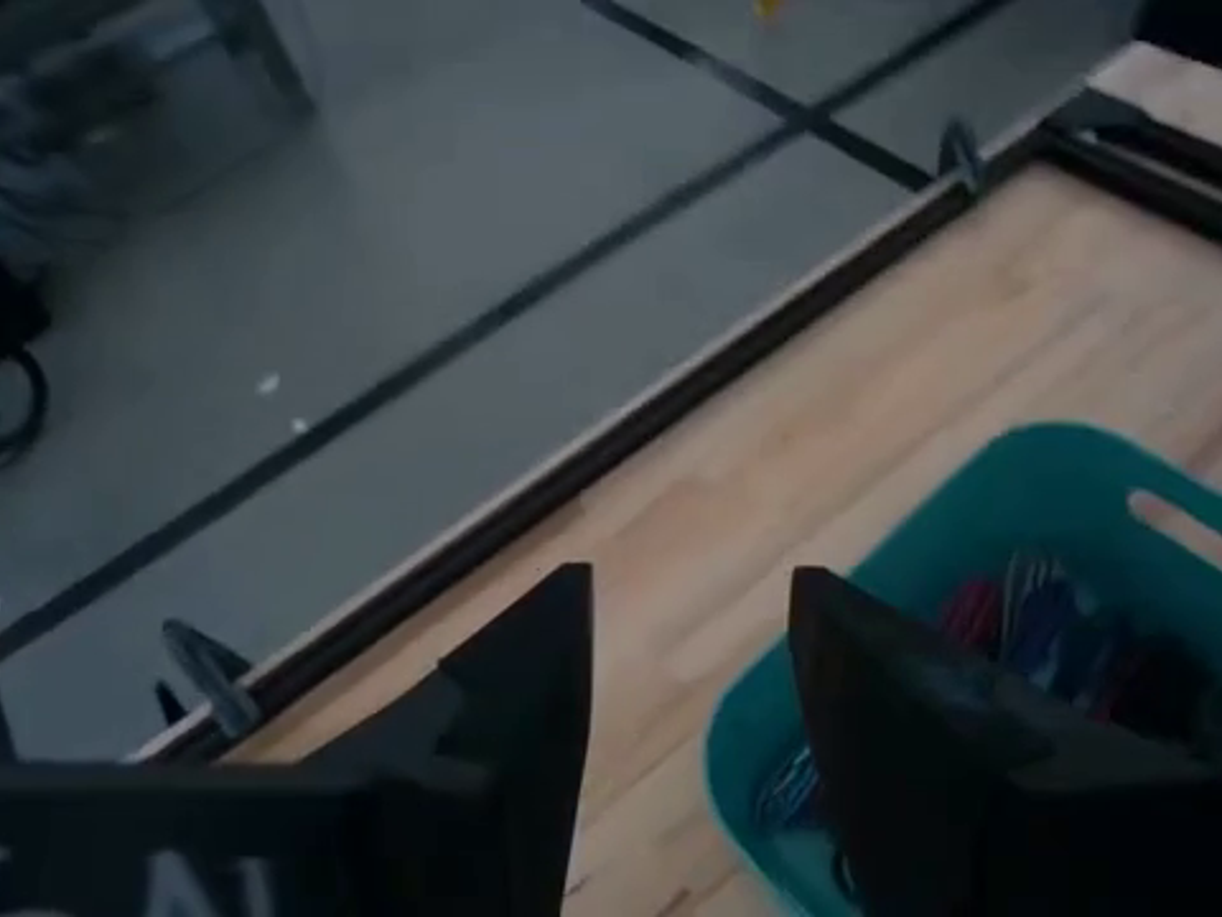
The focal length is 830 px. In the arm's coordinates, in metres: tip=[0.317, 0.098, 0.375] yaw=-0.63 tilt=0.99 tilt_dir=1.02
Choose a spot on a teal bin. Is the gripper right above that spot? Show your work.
Teal bin: pixel (1042, 492)
Where the gripper would land: below the picture
Offset right in the picture ~ 0.182 m
Offset up in the picture ~ 0.207 m
Picture right, in the arm's axes = (cos(yaw), sin(yaw)) = (cos(-0.63), sin(-0.63)) = (0.808, -0.589)
Picture up, in the arm's axes = (-sin(yaw), cos(yaw)) = (0.589, 0.808)
Move = offset right * picture right + offset up * picture up = 0.182 * (0.808, -0.589) + 0.207 * (0.589, 0.808) = (0.269, 0.060) m
Target = tip + move = (0.317, 0.098) + (0.269, 0.060) = (0.586, 0.158) m
Distance to move = sqrt(0.269**2 + 0.060**2) = 0.276 m
Lined up (within 0.02 m)? 0.276 >= 0.02, so no
